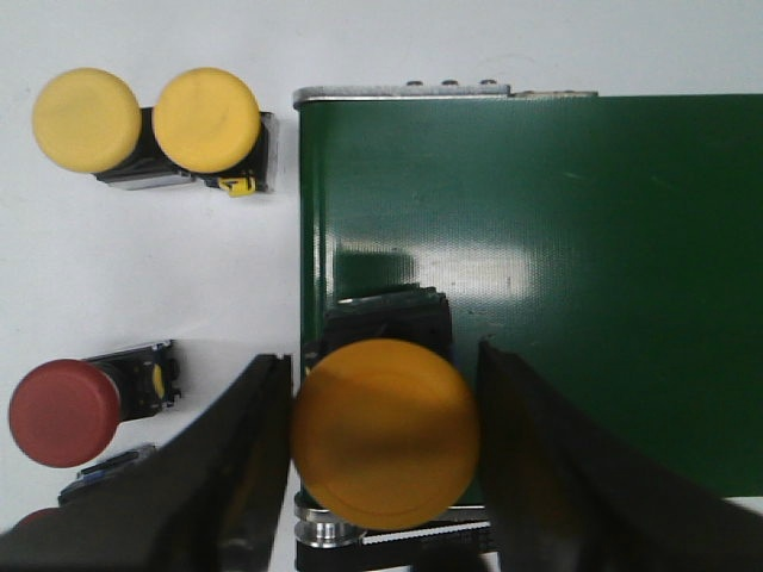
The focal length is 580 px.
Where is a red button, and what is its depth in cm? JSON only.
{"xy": [64, 420], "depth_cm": 20.7}
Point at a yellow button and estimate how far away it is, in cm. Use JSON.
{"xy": [385, 422], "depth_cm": 11.6}
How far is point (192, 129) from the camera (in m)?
0.211
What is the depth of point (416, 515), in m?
0.116
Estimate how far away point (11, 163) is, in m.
0.285
